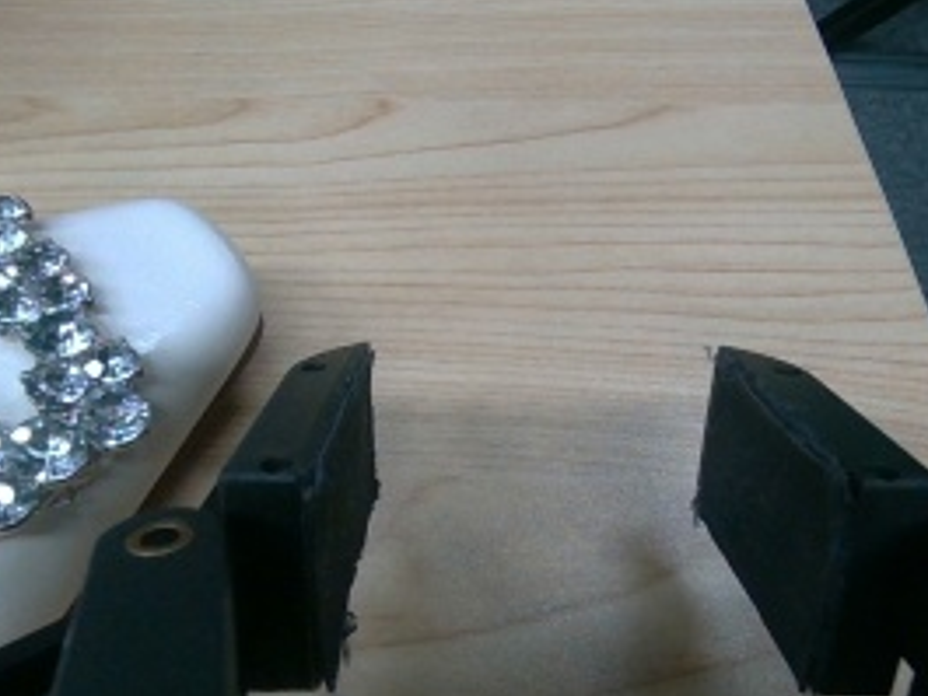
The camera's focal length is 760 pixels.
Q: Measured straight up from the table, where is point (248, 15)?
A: 0 mm.
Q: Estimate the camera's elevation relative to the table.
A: 114 mm.
